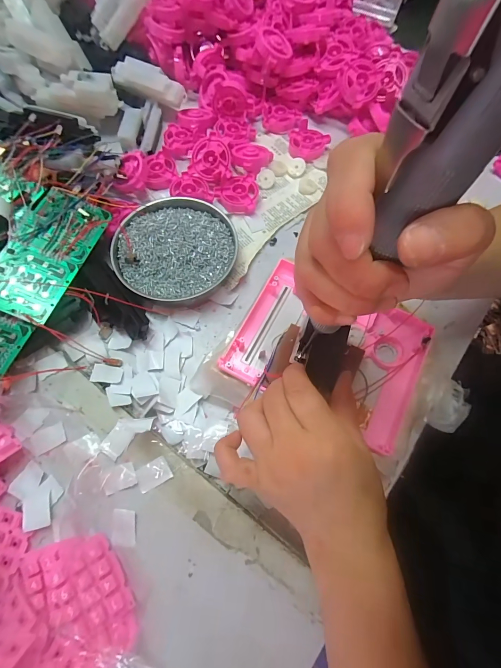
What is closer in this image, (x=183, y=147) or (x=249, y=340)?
(x=249, y=340)

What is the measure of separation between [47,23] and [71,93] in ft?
0.43

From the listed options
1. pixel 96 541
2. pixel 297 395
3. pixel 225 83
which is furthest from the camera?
pixel 225 83

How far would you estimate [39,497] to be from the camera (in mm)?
262

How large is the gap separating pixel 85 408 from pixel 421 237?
11.72 inches

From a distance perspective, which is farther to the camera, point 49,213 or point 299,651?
point 49,213

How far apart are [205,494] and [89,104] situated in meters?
0.48

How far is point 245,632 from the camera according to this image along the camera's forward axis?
24.2cm

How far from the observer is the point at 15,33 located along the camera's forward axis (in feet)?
1.34

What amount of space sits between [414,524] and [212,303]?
0.31m

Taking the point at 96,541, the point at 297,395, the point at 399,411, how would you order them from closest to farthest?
the point at 297,395, the point at 96,541, the point at 399,411

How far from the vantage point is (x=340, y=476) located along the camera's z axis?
0.20 m

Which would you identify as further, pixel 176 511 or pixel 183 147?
pixel 183 147

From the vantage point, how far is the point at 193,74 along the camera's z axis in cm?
45.0

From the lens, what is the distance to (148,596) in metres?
0.24

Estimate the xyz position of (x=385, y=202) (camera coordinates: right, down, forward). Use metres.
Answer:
(0.055, -0.053, 0.137)

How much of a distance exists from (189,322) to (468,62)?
288 mm

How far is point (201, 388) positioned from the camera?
1.006 feet

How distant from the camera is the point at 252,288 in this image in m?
0.37

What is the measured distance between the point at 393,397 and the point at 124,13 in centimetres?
58.8

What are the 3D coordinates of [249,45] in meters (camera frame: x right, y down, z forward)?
(-0.003, -0.386, 0.449)

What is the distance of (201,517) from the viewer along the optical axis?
0.872 ft

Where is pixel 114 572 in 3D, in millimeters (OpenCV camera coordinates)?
(-105, 184, 238)
